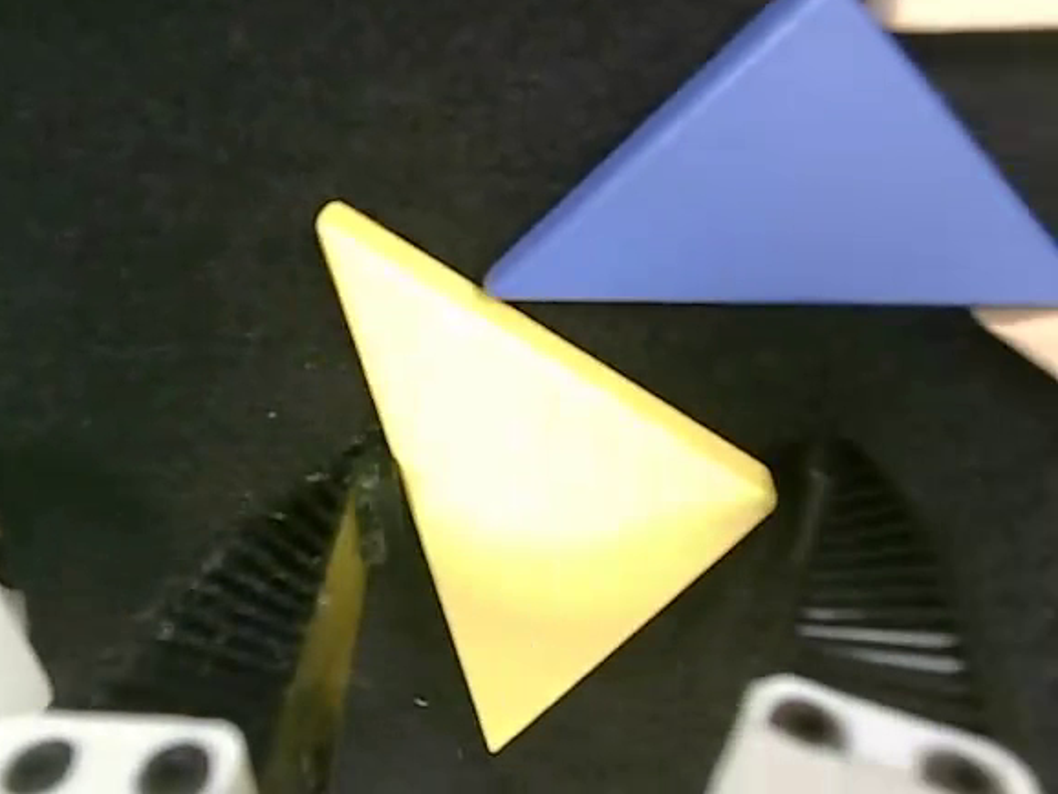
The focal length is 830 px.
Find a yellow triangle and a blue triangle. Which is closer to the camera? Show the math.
Yellow triangle: at (572, 500), depth ≈ 11.7 cm
Blue triangle: at (808, 172), depth ≈ 9.0 cm
Comparison: 9.0 < 11.7
Answer: blue triangle
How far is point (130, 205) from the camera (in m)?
0.11
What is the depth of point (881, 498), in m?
0.10
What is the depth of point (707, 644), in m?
0.14
